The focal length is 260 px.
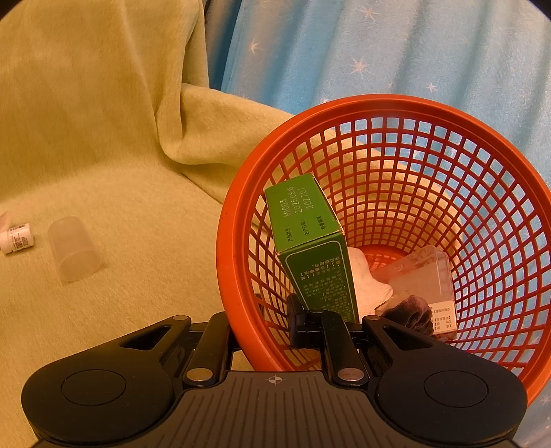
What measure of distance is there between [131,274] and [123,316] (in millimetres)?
61

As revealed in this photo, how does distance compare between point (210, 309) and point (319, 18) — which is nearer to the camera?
point (210, 309)

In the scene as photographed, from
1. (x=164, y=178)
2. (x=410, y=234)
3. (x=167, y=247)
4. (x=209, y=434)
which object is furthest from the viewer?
(x=164, y=178)

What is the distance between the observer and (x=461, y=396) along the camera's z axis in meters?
0.04

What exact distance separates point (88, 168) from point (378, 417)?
486 millimetres

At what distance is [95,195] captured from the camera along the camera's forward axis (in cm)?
34.9

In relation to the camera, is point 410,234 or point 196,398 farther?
point 410,234

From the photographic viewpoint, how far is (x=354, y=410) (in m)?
0.04

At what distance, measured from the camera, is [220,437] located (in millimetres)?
33

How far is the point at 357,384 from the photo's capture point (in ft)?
0.16

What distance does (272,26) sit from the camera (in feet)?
1.24

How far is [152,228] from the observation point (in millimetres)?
341

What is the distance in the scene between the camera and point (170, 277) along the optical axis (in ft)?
0.93

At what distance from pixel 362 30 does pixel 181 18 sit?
32.1 centimetres

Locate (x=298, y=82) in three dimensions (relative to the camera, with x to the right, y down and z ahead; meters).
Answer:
(0.027, -0.215, 0.360)

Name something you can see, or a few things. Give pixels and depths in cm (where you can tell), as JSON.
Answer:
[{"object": "blue star-patterned curtain", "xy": [379, 48], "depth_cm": 32.5}, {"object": "green box", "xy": [310, 241]}, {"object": "bottle", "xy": [17, 238]}, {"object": "orange mesh basket", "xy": [379, 114]}]

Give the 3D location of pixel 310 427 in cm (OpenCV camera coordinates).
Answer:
(0.5, 3.9, 3.6)

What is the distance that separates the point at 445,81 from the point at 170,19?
49.0cm
